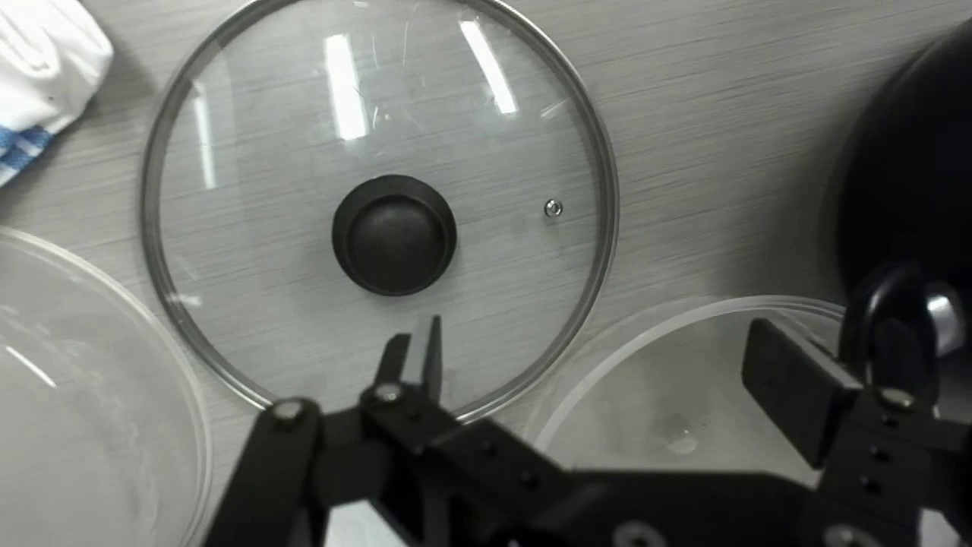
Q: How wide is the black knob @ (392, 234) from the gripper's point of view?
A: Approx. 5.6 cm.
